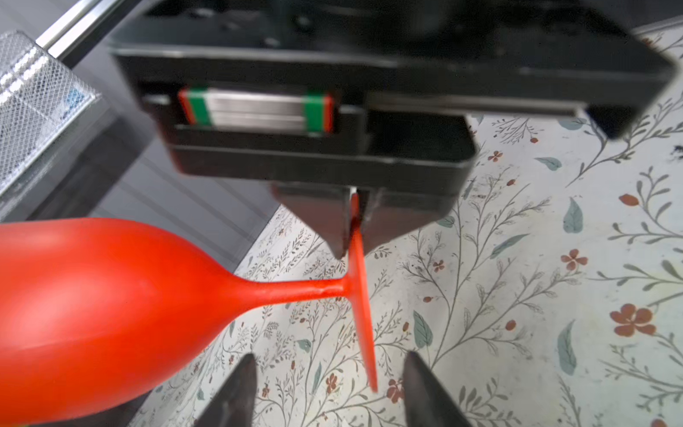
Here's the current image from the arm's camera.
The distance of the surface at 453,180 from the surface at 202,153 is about 0.056m.
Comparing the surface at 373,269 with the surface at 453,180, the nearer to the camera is the surface at 453,180.
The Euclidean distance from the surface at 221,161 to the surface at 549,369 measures 0.228m.
